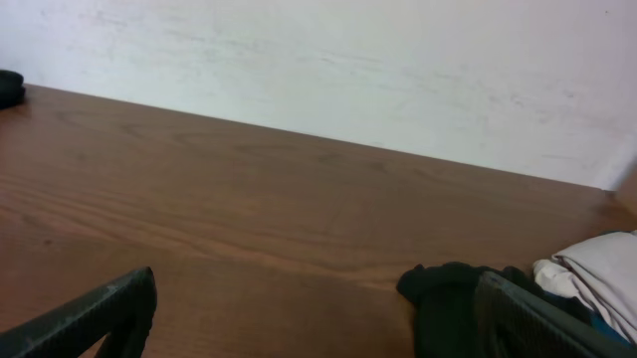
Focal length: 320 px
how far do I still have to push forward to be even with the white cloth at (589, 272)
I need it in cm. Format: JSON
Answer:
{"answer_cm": 18.3}
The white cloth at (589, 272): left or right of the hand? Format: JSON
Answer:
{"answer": "right"}
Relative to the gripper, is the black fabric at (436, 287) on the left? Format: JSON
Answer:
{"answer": false}
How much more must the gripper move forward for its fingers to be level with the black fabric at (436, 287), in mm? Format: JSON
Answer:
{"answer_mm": 173}
